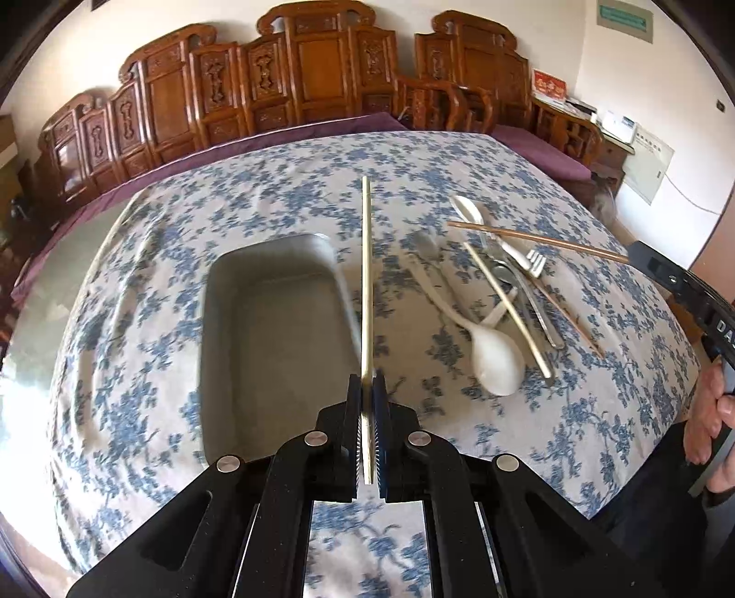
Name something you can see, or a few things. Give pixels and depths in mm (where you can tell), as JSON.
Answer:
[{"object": "rectangular steel tray", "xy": [216, 322], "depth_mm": 226}, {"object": "blue-flowered tablecloth", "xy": [597, 414], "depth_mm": 197}, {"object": "brown wooden chopstick", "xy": [537, 239]}, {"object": "pale bamboo chopstick", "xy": [365, 276]}]

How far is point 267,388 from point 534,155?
114.0cm

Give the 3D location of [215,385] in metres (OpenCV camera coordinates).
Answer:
(-0.118, 0.056, 0.193)

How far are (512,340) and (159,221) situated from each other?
1.860ft

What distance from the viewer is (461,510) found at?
51 mm

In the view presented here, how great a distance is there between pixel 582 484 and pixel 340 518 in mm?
209

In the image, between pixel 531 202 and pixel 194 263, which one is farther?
pixel 531 202

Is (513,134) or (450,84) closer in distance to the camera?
(450,84)

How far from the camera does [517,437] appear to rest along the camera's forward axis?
0.640 feet

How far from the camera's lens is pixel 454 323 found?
0.265m

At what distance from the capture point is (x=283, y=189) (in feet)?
1.383

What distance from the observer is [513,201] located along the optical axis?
1.359ft

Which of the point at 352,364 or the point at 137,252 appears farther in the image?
the point at 137,252

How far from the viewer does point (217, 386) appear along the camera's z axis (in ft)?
0.641

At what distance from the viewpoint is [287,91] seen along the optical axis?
90.9 centimetres

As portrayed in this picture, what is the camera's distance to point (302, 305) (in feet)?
0.901

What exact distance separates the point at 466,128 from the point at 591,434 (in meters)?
1.015

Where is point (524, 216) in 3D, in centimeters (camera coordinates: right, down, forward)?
(25.4, -15.5, 38.6)
